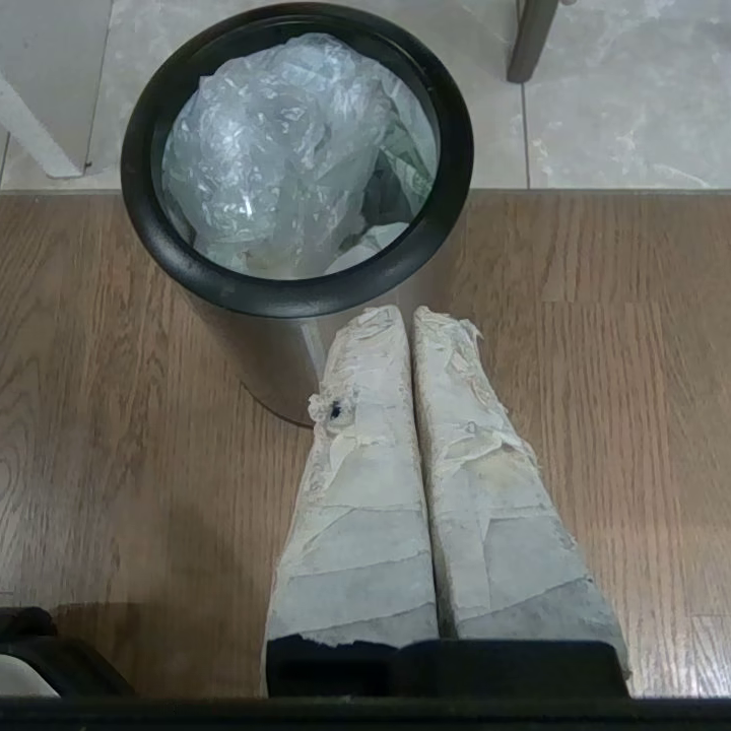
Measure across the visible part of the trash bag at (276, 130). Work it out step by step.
True size ≈ 13.3 cm
Edges: (233, 59), (346, 243)
Apparent size = √((346 − 233)² + (243 − 59)²) = 216 px
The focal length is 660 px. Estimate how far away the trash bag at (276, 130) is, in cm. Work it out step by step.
Distance = focal length × true size / apparent size = 660 × 13.3 / 216 = 40.6 cm
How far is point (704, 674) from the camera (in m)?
0.600
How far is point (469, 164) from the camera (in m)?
0.376
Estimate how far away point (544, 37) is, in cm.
70.6
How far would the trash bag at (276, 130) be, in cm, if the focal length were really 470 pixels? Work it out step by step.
Distance = focal length × true size / apparent size = 470 × 13.3 / 216 = 28.9 cm
